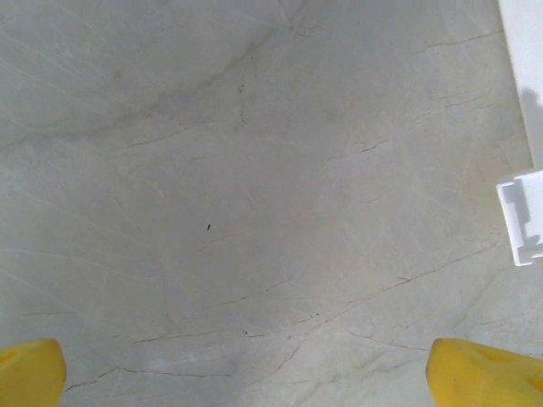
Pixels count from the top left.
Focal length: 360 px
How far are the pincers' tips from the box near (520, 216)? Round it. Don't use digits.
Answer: Seven inches
